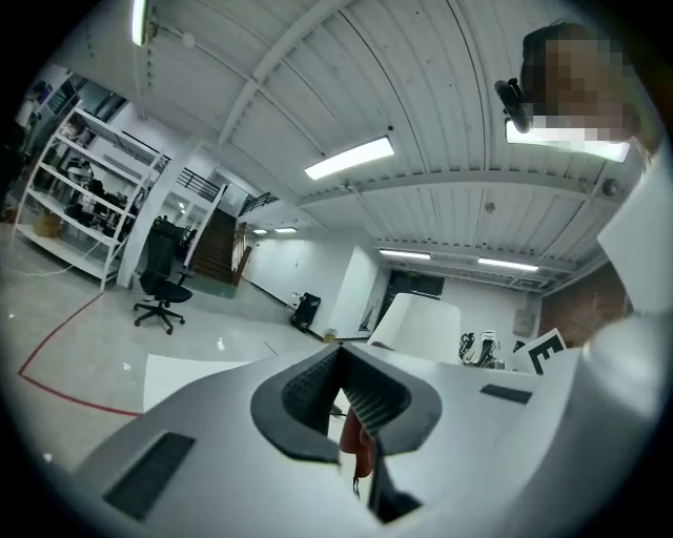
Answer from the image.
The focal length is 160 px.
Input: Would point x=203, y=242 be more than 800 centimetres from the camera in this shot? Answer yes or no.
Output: No
